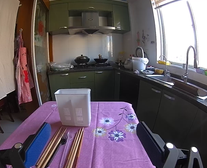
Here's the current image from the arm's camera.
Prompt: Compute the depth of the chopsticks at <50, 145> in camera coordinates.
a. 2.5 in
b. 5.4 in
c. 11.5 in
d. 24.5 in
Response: c. 11.5 in

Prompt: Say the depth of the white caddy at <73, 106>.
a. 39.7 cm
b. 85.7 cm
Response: a. 39.7 cm

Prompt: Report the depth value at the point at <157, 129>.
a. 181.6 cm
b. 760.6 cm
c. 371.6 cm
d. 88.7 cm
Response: d. 88.7 cm

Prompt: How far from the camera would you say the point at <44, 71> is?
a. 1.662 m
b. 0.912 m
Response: a. 1.662 m

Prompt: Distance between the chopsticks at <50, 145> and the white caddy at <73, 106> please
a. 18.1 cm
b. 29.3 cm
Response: a. 18.1 cm

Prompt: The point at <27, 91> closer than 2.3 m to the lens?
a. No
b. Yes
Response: b. Yes

